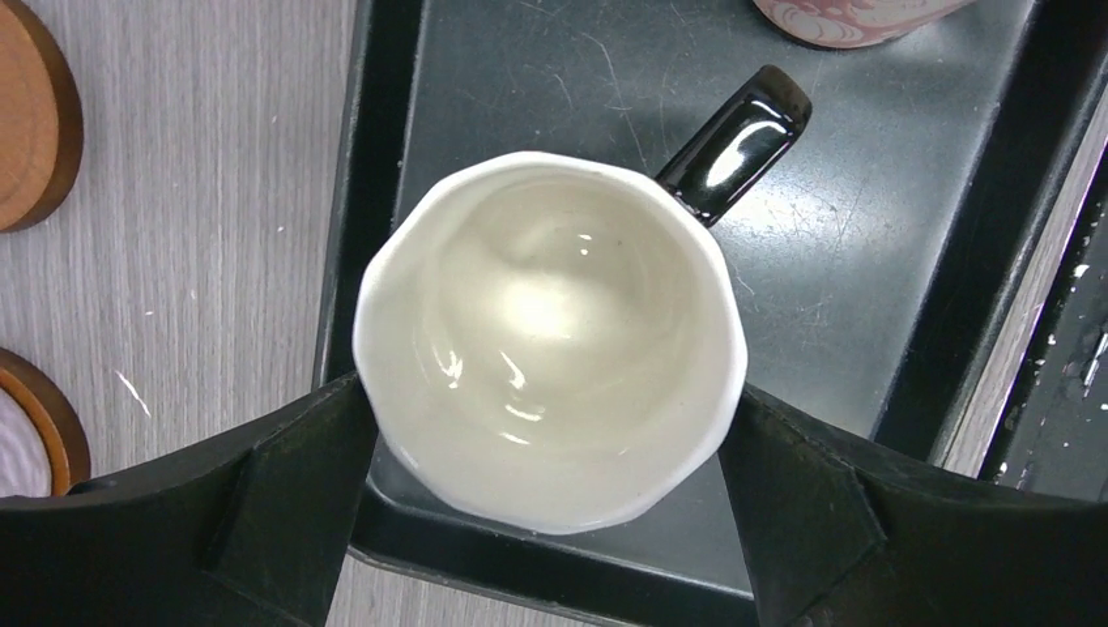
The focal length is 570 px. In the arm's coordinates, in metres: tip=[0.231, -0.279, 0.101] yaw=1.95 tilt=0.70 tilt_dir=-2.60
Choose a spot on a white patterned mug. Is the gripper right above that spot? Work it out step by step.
White patterned mug: pixel (552, 345)
Spot straight below the gripper: (544, 384)
Error right in the picture ≈ 0.003 m
Error up in the picture ≈ 0.012 m
Picture right, in the arm's axes = (cos(yaw), sin(yaw)) = (cos(1.95), sin(1.95)) = (-0.370, 0.929)
Picture up, in the arm's axes = (-sin(yaw), cos(yaw)) = (-0.929, -0.370)
Move = error right × picture right + error up × picture up = 0.003 × (-0.370, 0.929) + 0.012 × (-0.929, -0.370) = (-0.012, -0.002) m
New position = tip + move = (0.231, -0.279) + (-0.012, -0.002) = (0.219, -0.281) m
Length of the move = √((-0.012)² + (-0.002)²) = 0.012 m
Lined up (within 0.02 m)? 0.012 < 0.02, so yes
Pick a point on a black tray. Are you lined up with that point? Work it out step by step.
Black tray: pixel (878, 235)
Spot straight below the gripper: (544, 384)
Error right in the picture ≈ 0.115 m
Error up in the picture ≈ 0.036 m
Picture right, in the arm's axes = (cos(yaw), sin(yaw)) = (cos(1.95), sin(1.95)) = (-0.370, 0.929)
Picture up, in the arm's axes = (-sin(yaw), cos(yaw)) = (-0.929, -0.370)
Move = error right × picture right + error up × picture up = 0.115 × (-0.370, 0.929) + 0.036 × (-0.929, -0.370) = (-0.076, 0.094) m
New position = tip + move = (0.231, -0.279) + (-0.076, 0.094) = (0.155, -0.185) m
Length of the move = √((-0.076)² + 0.094²) = 0.121 m
Lined up (within 0.02 m)? 0.121 ≥ 0.02, so no
